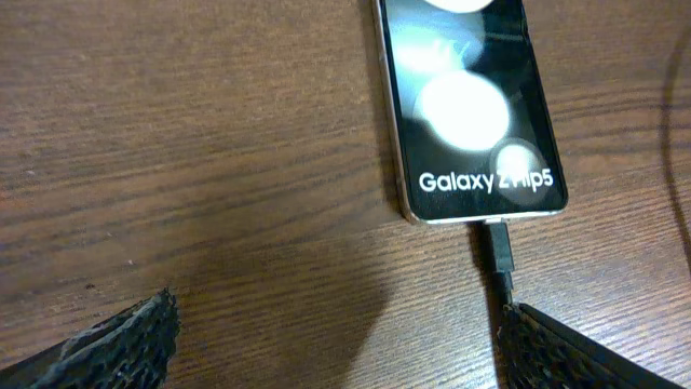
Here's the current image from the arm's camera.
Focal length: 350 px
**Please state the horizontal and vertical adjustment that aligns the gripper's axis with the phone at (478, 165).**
0.053 meters to the right / 0.022 meters up

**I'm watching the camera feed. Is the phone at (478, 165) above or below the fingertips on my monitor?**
Above

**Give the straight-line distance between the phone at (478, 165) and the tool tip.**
Around 0.081 meters

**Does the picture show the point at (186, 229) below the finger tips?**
No

